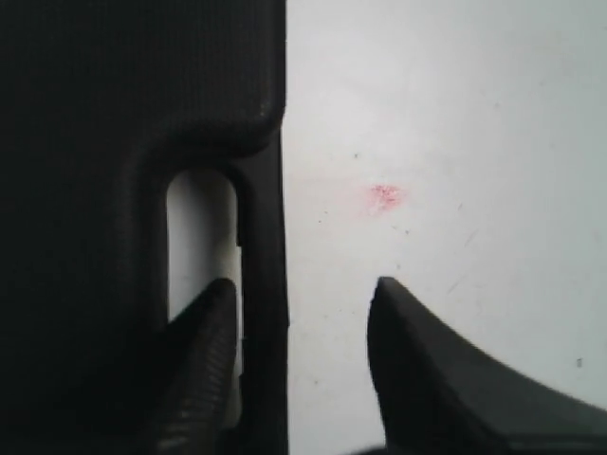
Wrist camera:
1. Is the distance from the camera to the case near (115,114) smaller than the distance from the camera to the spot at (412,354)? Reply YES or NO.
NO
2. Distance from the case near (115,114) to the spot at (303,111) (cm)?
8.8 centimetres
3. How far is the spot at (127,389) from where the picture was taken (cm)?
6.6 centimetres
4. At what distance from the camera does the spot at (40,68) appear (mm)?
109 millimetres
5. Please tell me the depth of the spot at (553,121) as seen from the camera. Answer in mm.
216 millimetres
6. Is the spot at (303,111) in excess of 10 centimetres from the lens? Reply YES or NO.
YES
